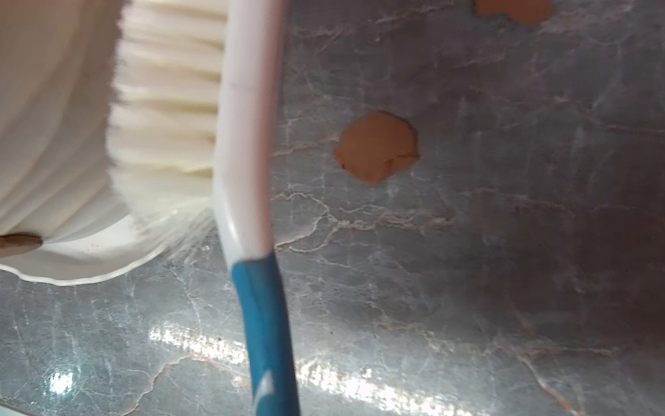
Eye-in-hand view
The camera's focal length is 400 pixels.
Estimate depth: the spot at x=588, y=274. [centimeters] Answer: Its depth is about 18.3 centimeters.
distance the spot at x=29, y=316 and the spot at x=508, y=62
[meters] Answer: roughly 0.284 meters
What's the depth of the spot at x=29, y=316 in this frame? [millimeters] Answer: It's about 212 millimeters away.
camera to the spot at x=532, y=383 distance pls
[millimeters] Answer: Roughly 182 millimeters.
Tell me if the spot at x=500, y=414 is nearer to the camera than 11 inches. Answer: Yes.
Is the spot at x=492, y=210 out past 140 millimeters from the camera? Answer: Yes.
